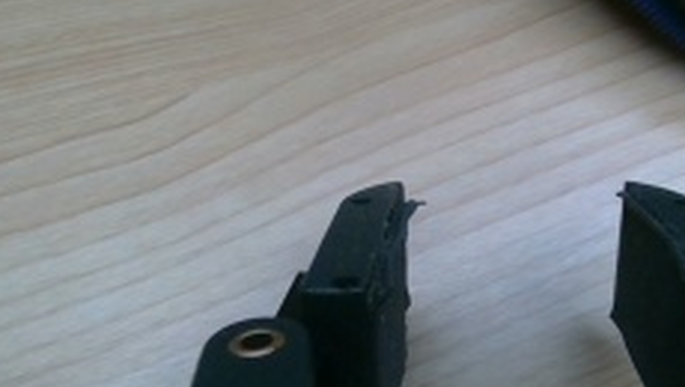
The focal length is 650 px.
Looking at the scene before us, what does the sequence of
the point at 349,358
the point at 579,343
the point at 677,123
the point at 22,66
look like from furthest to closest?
the point at 22,66 → the point at 677,123 → the point at 579,343 → the point at 349,358

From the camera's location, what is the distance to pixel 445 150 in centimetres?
13.4

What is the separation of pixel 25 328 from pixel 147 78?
59mm

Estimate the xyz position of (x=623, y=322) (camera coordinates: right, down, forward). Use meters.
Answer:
(0.047, 0.022, 0.102)

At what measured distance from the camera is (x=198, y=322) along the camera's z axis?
0.12 metres

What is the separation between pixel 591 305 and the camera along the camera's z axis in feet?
0.37

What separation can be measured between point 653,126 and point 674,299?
72mm

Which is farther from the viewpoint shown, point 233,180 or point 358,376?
point 233,180

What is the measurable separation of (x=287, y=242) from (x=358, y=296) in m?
0.06

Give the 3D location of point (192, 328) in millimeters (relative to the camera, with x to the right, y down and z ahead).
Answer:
(-26, 24, 119)

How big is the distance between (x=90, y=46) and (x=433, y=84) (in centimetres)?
7.9

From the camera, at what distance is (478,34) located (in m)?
0.15

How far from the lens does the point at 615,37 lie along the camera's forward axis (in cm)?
14.6

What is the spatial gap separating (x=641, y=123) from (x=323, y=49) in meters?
0.07

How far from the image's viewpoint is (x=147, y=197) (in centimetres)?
13.5

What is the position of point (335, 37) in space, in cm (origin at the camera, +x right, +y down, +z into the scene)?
(-0.1, -3.7, 15.4)

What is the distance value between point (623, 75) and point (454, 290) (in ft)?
0.22

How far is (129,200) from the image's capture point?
0.14 metres

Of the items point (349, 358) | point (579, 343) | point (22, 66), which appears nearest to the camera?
point (349, 358)

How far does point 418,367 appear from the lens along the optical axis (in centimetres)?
11.1

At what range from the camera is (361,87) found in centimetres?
14.5

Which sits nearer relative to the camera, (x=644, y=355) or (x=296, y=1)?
(x=644, y=355)

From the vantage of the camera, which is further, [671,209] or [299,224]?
[299,224]
